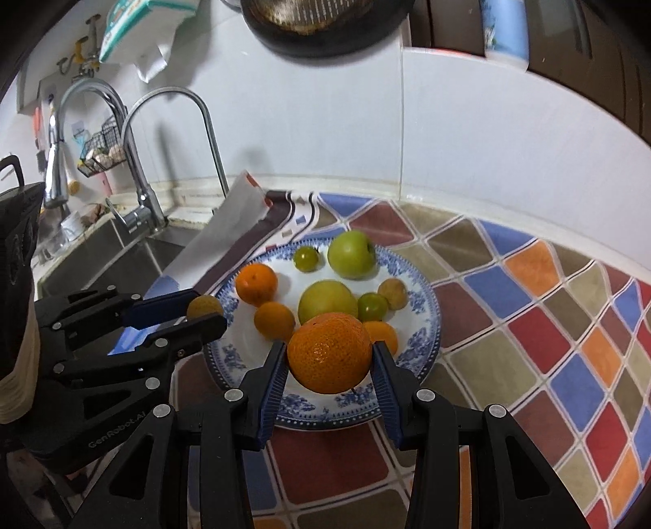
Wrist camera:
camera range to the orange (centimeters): 10.2
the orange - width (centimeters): 3.8
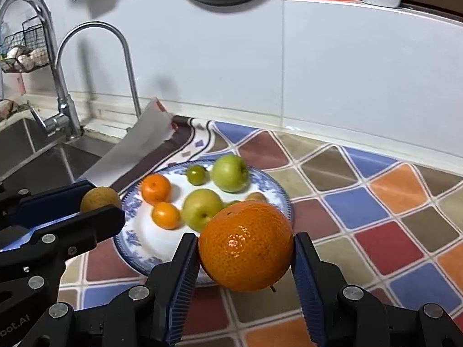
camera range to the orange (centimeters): 10.2
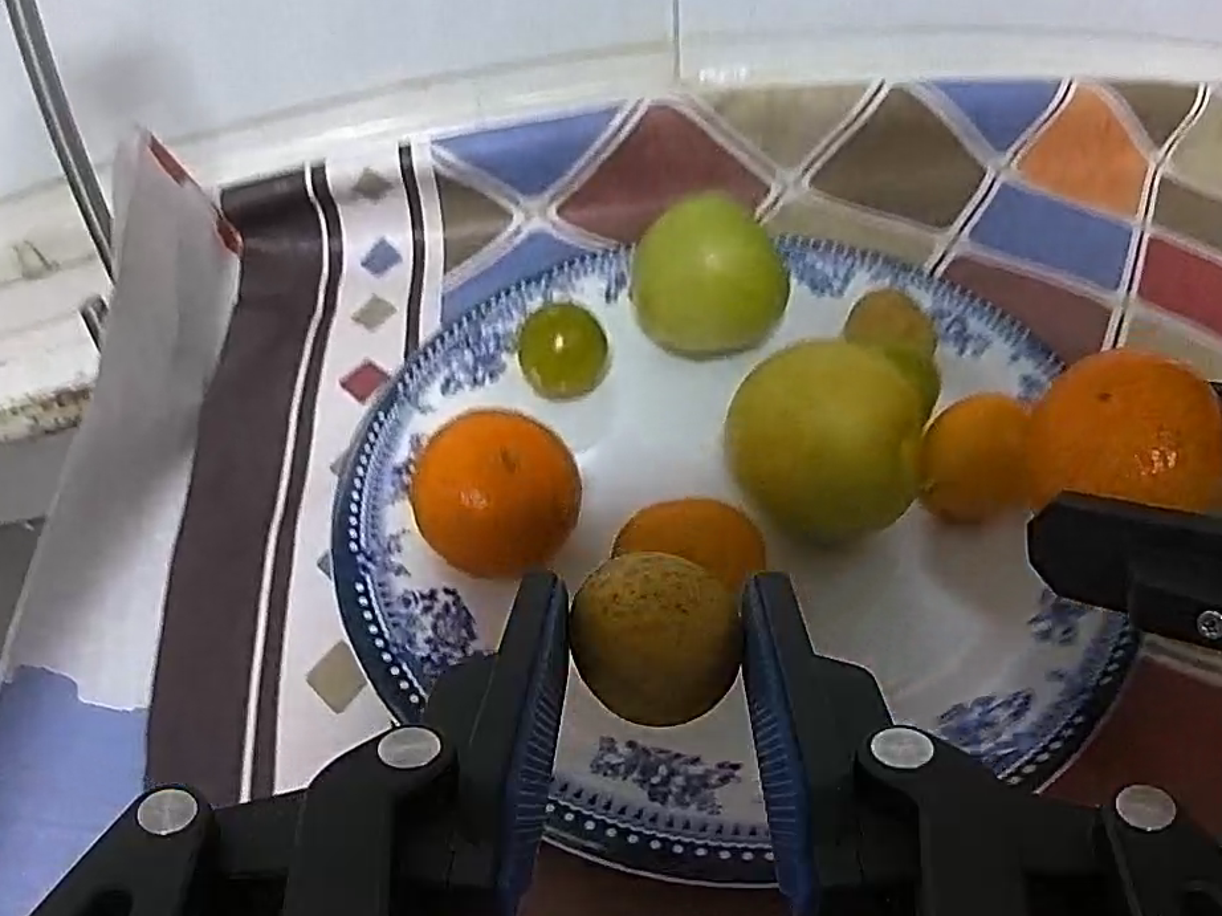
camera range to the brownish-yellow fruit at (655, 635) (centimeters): 10.8
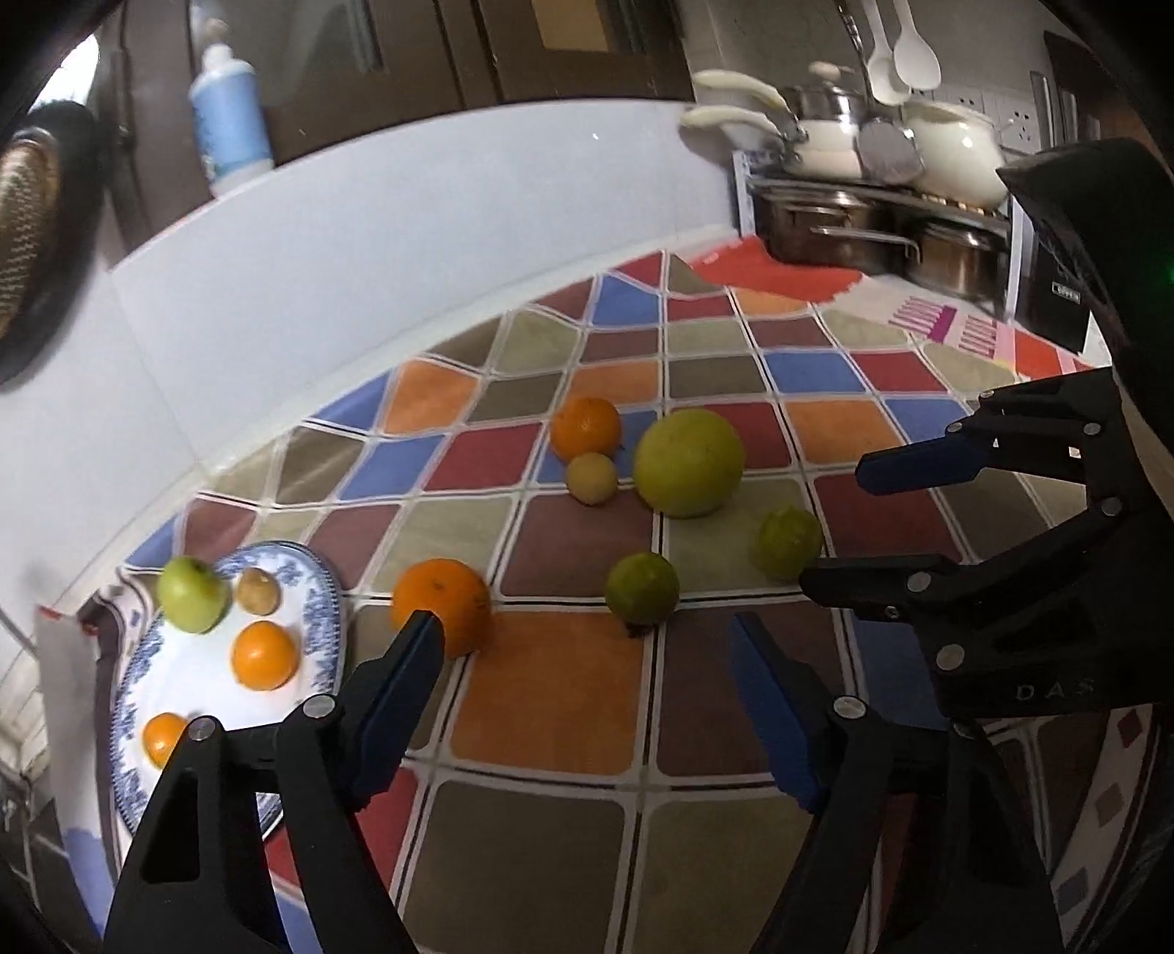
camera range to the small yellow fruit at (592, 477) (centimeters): 22.0
